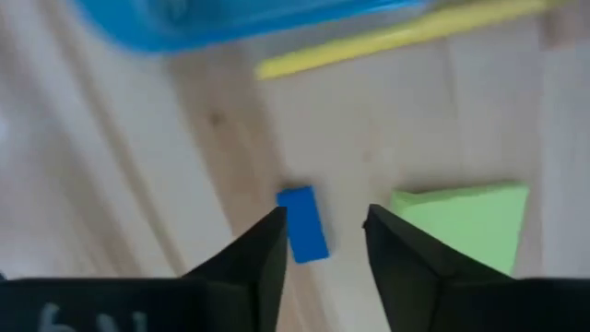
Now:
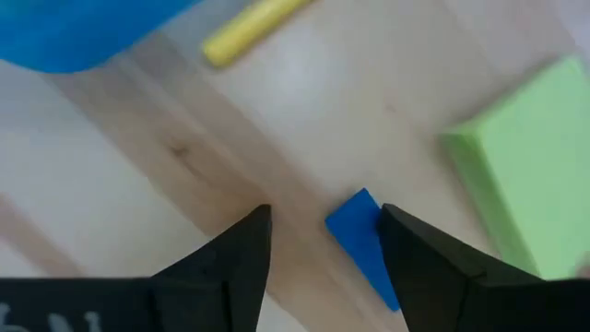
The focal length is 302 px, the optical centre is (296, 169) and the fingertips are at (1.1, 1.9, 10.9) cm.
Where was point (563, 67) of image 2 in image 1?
[513, 192]
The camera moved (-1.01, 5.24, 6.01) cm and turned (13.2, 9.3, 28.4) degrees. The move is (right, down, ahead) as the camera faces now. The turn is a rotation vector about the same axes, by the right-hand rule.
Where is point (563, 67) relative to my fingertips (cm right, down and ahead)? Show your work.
Match in image 1: (513, 192)
Lens distortion: small
Without the rotation = (513, 192) rotated by (-13.2, -9.3, -28.4) degrees = (451, 169)
Parallax in x = 451 − 563 = -112 px
Pixels from centre = 451 − 296 = 155 px
Depth = (focal length × move right − pixels from centre × move ahead) / parallax = (302 × (-1.01) − 155 × 6.01) / (-112) = (-305.02 − 931.55) / (-112) = -1236.57 / (-112) = 11.0 cm
Right of the camera ≈ 9.9 cm
Down from the camera ≈ -3.8 cm
From the fingertips = (right, down, depth) − fingertips = (9.9, -3.8, 11.0) − (1.1, 1.9, 10.9) = (8.8, -5.7, 0.1) cm
Would closing now pinch that exact spot? no
